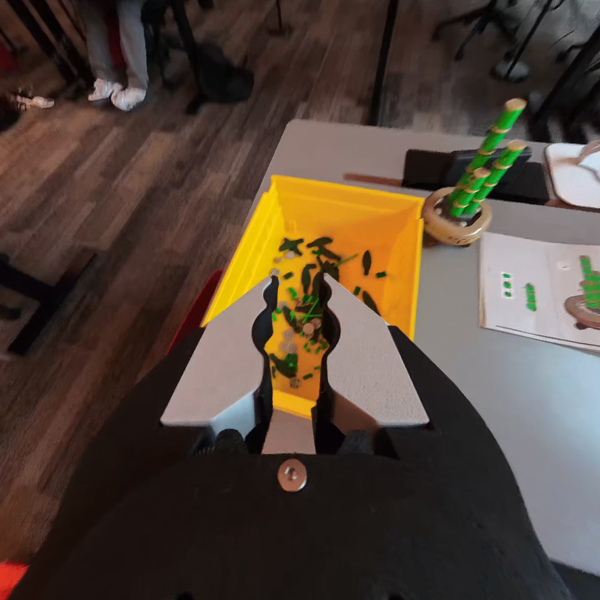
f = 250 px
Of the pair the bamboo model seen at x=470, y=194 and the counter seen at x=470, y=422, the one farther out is the bamboo model.
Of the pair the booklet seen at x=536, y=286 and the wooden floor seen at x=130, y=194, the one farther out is the wooden floor.
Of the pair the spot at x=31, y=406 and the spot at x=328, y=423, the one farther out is the spot at x=31, y=406.
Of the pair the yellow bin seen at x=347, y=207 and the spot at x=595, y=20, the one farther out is the spot at x=595, y=20.
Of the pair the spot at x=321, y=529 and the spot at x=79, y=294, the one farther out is the spot at x=79, y=294.
